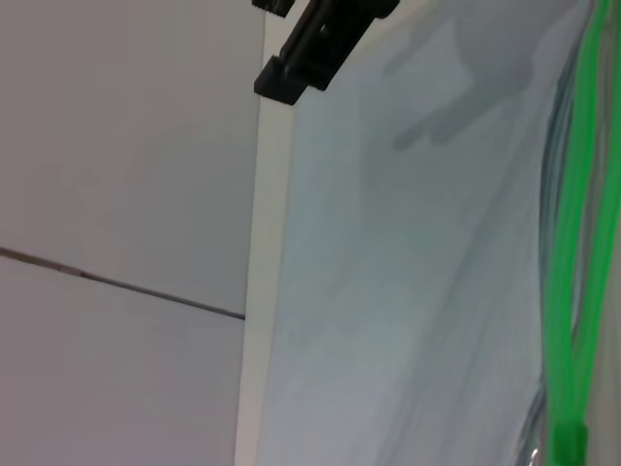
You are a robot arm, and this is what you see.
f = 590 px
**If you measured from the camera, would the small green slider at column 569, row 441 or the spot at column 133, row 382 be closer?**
The small green slider at column 569, row 441 is closer.

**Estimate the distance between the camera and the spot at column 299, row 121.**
About 44.9 cm.

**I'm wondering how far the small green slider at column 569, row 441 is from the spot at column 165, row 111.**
The distance is about 33.0 cm.

